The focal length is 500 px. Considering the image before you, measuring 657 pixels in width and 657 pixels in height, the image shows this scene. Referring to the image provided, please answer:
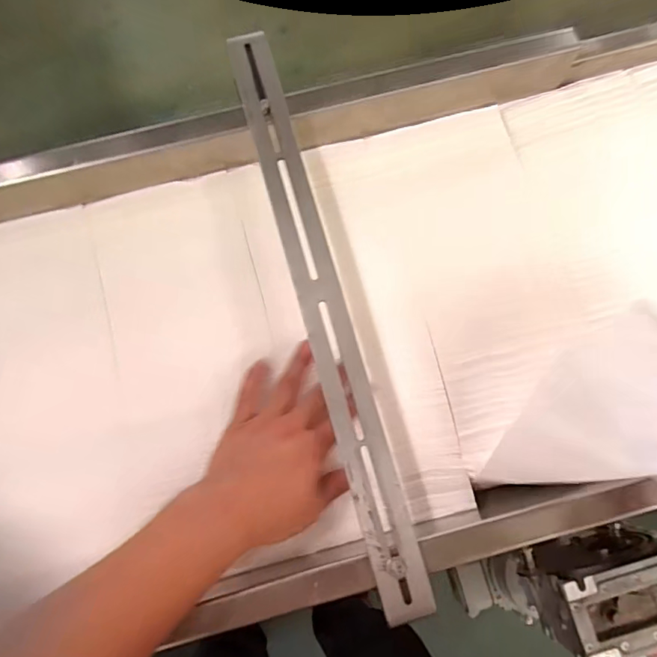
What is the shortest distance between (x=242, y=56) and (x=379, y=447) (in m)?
0.400

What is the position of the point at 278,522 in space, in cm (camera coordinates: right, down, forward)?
(-3.9, 15.3, 39.7)

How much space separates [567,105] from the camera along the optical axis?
1.875 ft

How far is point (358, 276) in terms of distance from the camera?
52.3 cm

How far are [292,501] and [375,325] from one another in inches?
7.52

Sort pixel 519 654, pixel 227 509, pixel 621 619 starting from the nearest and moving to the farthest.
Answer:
1. pixel 227 509
2. pixel 621 619
3. pixel 519 654

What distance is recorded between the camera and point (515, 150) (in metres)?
0.556

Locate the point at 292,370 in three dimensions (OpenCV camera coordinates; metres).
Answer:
(-0.034, 0.039, 0.476)

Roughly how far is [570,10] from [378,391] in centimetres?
158.9

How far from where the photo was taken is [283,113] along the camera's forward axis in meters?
0.488

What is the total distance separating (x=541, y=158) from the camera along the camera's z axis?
0.555 m

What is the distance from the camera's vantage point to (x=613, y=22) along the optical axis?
156.7 centimetres

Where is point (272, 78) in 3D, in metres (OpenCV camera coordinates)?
(-0.055, -0.247, 0.497)

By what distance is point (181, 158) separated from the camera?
0.510 meters

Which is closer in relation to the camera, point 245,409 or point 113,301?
point 245,409

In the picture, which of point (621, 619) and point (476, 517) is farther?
point (621, 619)

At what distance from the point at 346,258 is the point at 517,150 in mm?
228

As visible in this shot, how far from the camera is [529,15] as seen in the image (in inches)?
59.08

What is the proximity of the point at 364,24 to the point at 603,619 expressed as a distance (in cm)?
196.8

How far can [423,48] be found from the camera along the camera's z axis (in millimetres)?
1579

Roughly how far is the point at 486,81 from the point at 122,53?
1.692m

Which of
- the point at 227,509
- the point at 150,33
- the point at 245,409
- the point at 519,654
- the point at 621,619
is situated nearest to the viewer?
the point at 227,509
